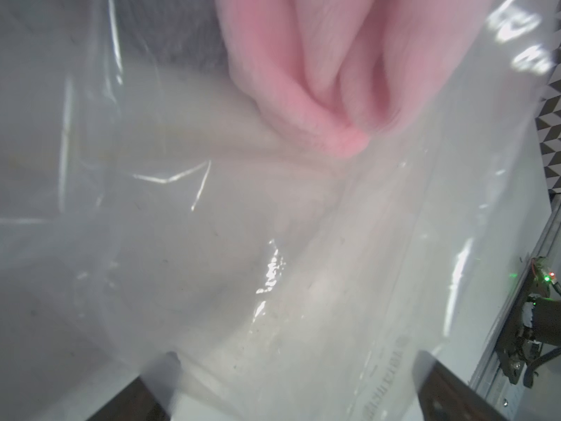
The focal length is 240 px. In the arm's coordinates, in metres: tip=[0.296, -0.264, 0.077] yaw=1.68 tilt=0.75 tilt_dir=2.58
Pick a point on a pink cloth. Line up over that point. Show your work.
Pink cloth: pixel (342, 67)
Going straight down, the gripper lands at: (229, 312)
Offset right in the picture ≈ 0.023 m
Offset up in the picture ≈ 0.110 m
Picture right, in the arm's axes = (cos(yaw), sin(yaw)) = (cos(1.68), sin(1.68)) = (-0.109, 0.994)
Picture up, in the arm's axes = (-sin(yaw), cos(yaw)) = (-0.994, -0.109)
Move = offset right × picture right + offset up × picture up = 0.023 × (-0.109, 0.994) + 0.110 × (-0.994, -0.109) = (-0.112, 0.011) m
New position = tip + move = (0.296, -0.264) + (-0.112, 0.011) = (0.184, -0.253) m
Distance to move = √((-0.112)² + 0.011²) = 0.113 m
Lined up before moving (within 0.02 m)? 0.113 ≥ 0.02, so no
